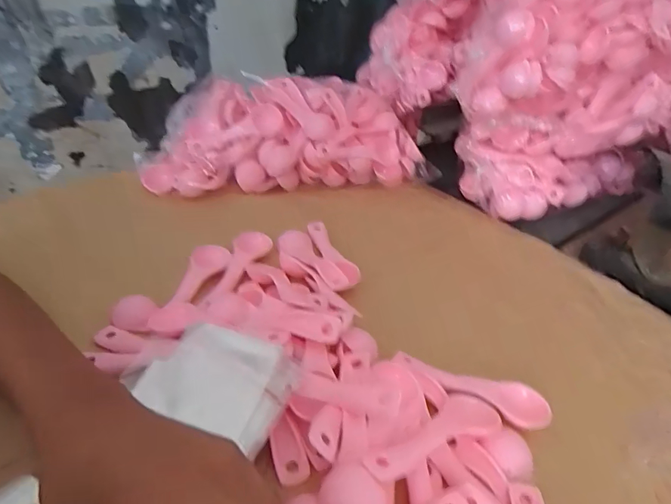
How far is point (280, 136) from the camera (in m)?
0.531
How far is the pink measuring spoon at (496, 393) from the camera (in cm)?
32.9
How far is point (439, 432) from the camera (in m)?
0.275
